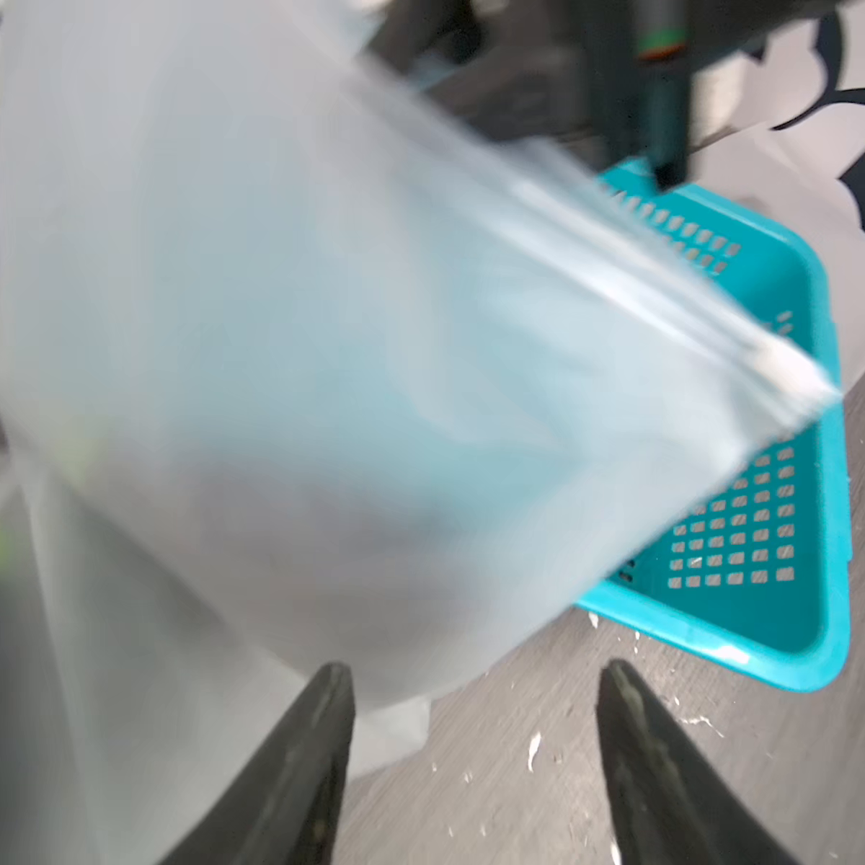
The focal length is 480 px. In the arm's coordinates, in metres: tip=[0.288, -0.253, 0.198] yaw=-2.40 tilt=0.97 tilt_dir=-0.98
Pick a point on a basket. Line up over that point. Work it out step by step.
Basket: at (735, 590)
Spot straight below the gripper: (393, 689)
Gap right in the picture ≈ 0.169 m
Gap up in the picture ≈ 0.042 m
Picture right, in the arm's axes = (cos(yaw), sin(yaw)) = (cos(-2.40), sin(-2.40)) = (-0.737, -0.675)
Picture up, in the arm's axes = (-sin(yaw), cos(yaw)) = (0.675, -0.737)
Move = gap right · picture right + gap up · picture up = 0.169 · (-0.737, -0.675) + 0.042 · (0.675, -0.737) = (-0.096, -0.145) m
Goal = tip + move = (0.288, -0.253) + (-0.096, -0.145) = (0.192, -0.398) m
Distance to move = √((-0.096)² + (-0.145)²) = 0.174 m
Lined up before moving (within 0.02 m)? 0.174 ≥ 0.02, so no
